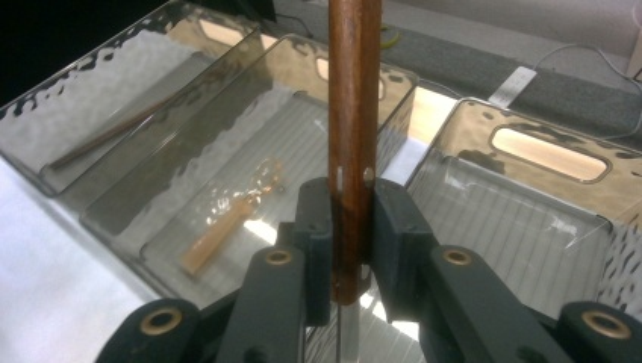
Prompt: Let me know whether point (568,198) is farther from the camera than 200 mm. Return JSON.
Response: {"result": true}

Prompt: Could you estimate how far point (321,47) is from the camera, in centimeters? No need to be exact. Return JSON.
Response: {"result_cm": 33}

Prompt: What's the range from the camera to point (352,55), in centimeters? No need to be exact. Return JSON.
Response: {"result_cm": 8}

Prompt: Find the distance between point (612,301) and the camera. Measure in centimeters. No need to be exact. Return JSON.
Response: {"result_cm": 22}

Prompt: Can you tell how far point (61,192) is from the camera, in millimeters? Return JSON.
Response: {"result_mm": 259}

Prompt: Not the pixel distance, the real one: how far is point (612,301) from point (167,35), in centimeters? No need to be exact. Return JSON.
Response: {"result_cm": 53}

